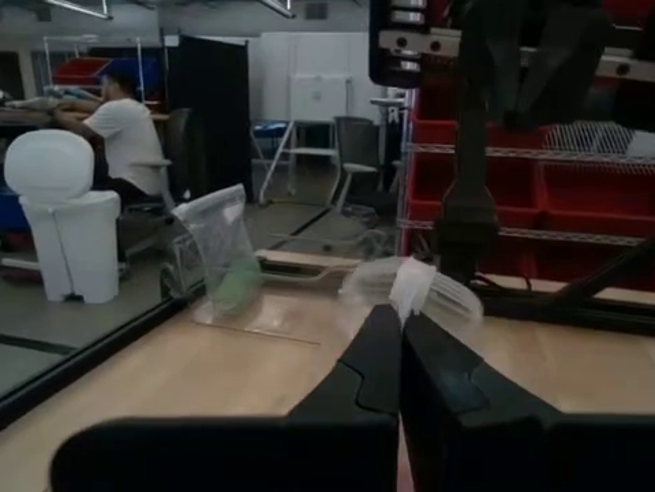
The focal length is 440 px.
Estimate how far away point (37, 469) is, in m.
0.329
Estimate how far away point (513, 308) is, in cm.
61.6
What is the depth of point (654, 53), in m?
0.227
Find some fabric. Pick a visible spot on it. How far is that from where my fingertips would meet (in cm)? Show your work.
Where the fingertips would meet: pixel (397, 327), depth ≈ 11.0 cm
Fabric: pixel (122, 122), depth ≈ 248.9 cm
Forward = object depth - fingertip depth = 248.9 - 11.0 = 237.9 cm
Right of the fingertips ≈ -133.9 cm
Down from the fingertips ≈ -74.2 cm
Distance = √(forward² + right² + down²) = √(237.9² + (-133.9)² + (-74.2)²) = 282.9 cm
